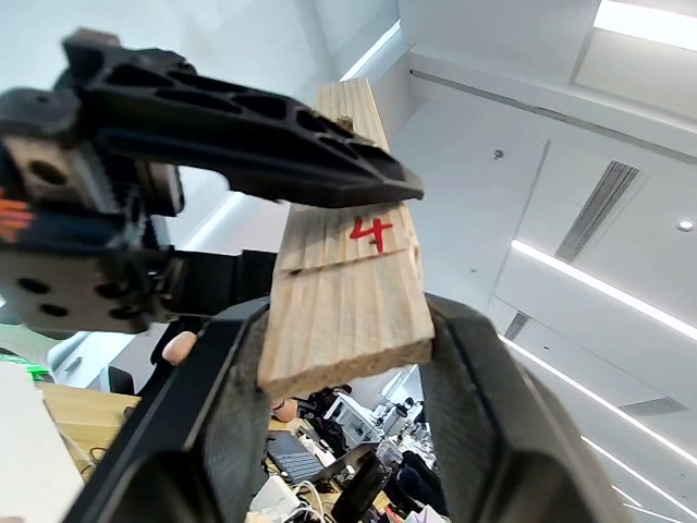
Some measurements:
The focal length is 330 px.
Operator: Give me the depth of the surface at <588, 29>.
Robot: 1361 millimeters
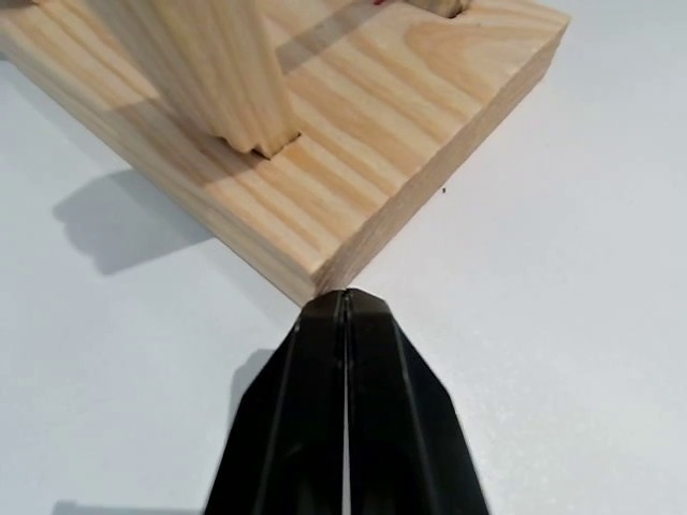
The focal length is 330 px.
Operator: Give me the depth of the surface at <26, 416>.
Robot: 97 millimeters
